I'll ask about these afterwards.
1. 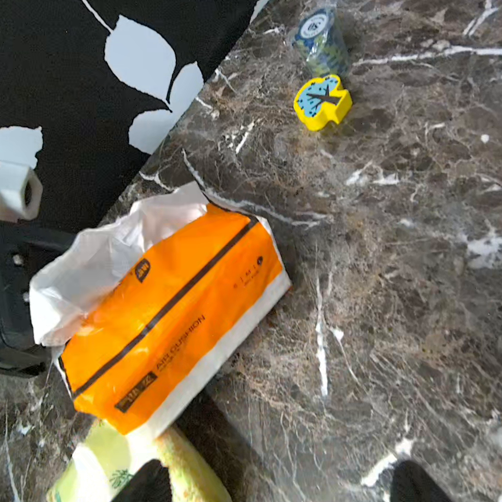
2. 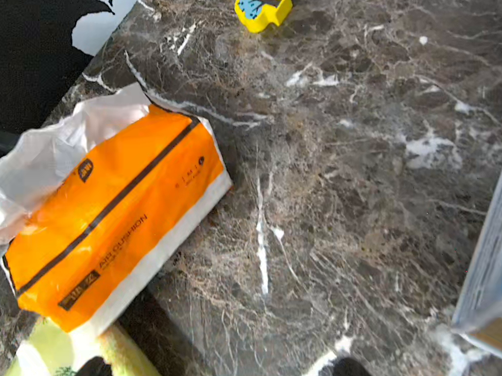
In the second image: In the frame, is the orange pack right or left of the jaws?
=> left
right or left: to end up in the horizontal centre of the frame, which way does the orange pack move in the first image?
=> right
